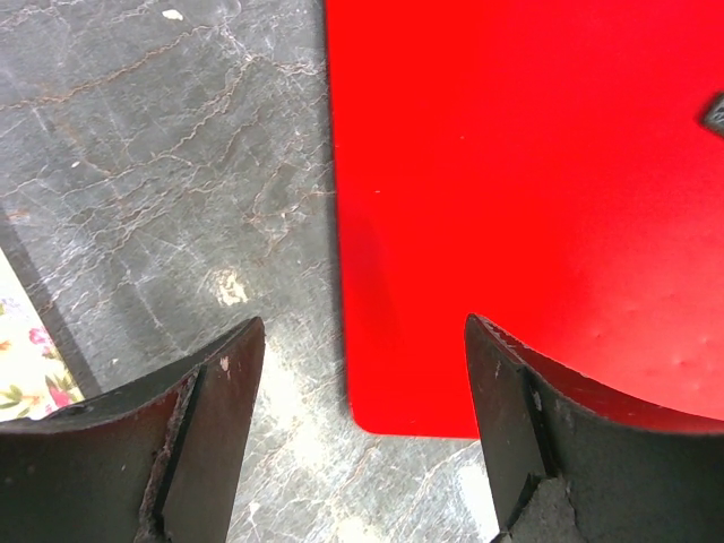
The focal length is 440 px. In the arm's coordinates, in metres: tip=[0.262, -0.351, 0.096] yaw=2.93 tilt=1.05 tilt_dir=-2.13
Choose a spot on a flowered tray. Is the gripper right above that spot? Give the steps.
Flowered tray: at (39, 385)
Where the gripper would land: (278, 321)
Gap right in the image: about -0.097 m
Gap up in the image: about -0.023 m
Image right, in the arm's axes = (cos(yaw), sin(yaw)) = (cos(2.93), sin(2.93)) = (-0.978, 0.210)
Image up, in the arm's axes = (-sin(yaw), cos(yaw)) = (-0.210, -0.978)
Move = gap right * image right + gap up * image up = -0.097 * (-0.978, 0.210) + (-0.023) * (-0.210, -0.978) = (0.100, 0.002) m
New position = tip + move = (0.262, -0.351) + (0.100, 0.002) = (0.362, -0.349) m
Distance to move = sqrt(0.100^2 + 0.002^2) = 0.100 m
Lined up (within 0.02 m)? 0.100 >= 0.02, so no
